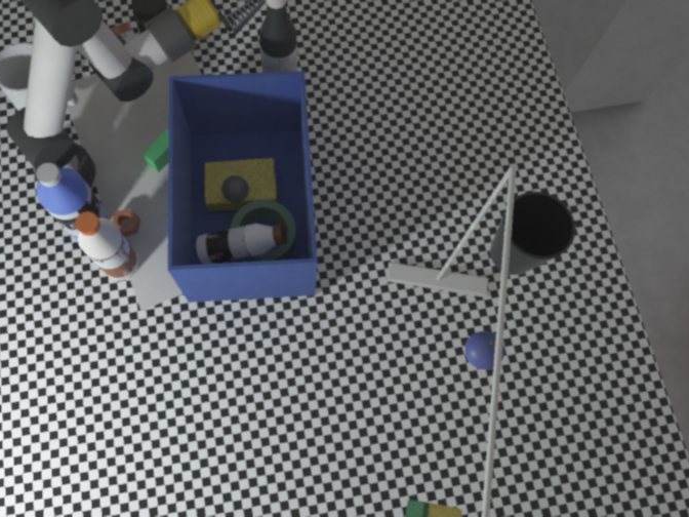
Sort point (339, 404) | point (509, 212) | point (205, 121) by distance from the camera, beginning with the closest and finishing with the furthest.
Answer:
point (509, 212)
point (339, 404)
point (205, 121)

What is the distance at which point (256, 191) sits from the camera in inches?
41.52

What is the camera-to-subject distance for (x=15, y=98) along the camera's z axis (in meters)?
1.05

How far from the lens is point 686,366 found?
1.77 meters

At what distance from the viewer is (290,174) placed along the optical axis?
1.11 meters

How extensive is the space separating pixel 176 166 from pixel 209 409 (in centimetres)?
36.4

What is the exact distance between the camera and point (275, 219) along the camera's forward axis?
1074mm

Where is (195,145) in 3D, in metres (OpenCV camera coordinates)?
(-0.254, -0.193, 1.117)

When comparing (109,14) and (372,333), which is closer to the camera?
(372,333)

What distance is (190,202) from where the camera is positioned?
1.07 metres

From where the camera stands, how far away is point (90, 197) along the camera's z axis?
38.63 inches

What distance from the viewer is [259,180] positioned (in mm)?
1061

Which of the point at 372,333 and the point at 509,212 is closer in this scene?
the point at 509,212

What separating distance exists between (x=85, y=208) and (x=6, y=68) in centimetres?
31.0

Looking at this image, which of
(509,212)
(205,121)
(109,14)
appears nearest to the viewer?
(509,212)

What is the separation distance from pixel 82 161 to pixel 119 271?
0.673 feet

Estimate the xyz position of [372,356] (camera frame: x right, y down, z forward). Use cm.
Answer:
(4.3, 15.2, 102.6)

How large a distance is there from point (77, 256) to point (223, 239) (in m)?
0.26

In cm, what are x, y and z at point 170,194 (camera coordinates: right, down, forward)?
(-24.1, -8.9, 90.7)

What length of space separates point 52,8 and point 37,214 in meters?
0.40

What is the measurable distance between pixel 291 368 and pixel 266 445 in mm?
119

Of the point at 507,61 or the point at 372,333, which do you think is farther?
the point at 507,61

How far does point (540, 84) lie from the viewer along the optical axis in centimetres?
120.0
